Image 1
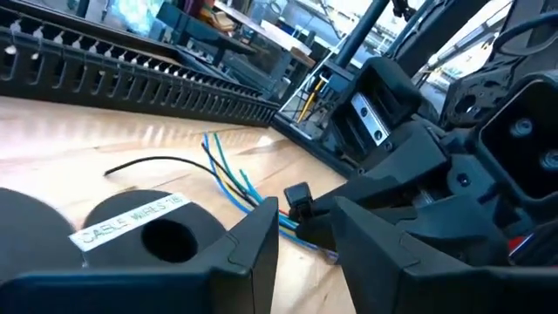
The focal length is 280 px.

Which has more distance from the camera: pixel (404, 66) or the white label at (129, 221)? pixel (404, 66)
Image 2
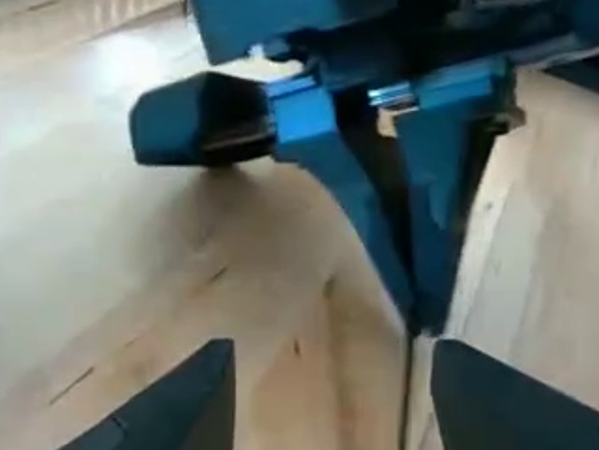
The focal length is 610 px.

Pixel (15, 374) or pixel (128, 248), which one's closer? pixel (15, 374)
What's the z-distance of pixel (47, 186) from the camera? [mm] 237 mm
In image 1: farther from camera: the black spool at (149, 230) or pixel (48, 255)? the black spool at (149, 230)
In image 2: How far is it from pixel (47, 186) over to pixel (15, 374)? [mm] 90 mm
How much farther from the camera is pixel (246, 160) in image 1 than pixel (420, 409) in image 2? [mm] 146 mm
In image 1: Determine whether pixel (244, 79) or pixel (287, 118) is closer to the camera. pixel (287, 118)
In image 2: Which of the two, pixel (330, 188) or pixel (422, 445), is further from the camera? pixel (330, 188)
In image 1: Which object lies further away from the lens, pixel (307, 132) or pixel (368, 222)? pixel (307, 132)
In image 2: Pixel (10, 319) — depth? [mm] 185 mm
